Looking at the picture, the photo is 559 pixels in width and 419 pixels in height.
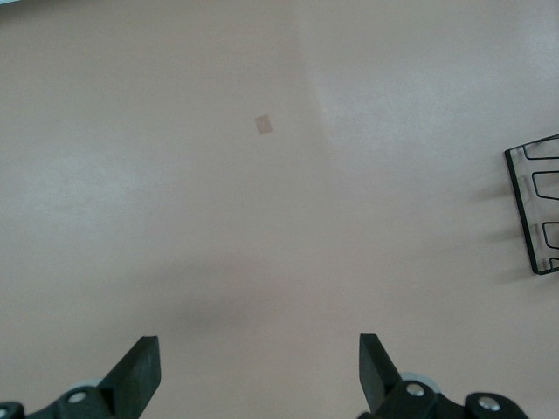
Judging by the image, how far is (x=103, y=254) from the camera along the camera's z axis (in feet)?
1.989

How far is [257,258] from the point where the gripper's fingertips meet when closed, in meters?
0.436

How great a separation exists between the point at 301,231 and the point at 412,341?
282 mm

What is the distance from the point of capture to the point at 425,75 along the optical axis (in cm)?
56.2

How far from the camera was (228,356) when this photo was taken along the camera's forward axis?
61.7cm

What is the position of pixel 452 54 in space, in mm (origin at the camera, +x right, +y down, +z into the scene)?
(282, -264, 558)

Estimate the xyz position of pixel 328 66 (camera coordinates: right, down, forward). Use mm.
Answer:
(78, -246, 565)

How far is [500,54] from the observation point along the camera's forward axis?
55.6 centimetres

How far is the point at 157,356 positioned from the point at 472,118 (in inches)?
23.74

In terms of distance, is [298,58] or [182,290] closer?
[298,58]

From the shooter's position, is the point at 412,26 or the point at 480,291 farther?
the point at 480,291

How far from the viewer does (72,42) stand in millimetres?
573

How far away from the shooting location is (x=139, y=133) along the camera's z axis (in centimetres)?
58.4

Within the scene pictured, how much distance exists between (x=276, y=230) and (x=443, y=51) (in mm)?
410

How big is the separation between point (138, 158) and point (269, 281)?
0.315 meters

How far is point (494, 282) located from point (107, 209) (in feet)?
2.282

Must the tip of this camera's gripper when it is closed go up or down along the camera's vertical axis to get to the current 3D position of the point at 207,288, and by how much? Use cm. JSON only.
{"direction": "down", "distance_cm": 7.3}

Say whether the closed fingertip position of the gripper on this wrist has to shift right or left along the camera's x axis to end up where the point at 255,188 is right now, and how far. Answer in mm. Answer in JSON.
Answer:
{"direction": "left", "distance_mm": 36}

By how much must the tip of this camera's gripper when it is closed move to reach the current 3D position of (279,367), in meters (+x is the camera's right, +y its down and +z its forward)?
(0.006, 0.221, 0.452)

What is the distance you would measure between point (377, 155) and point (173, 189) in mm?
358

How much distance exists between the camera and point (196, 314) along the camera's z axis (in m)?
0.612

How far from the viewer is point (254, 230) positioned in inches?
23.40

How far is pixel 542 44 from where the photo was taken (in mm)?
552

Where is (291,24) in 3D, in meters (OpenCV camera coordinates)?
(0.015, -0.316, 0.560)
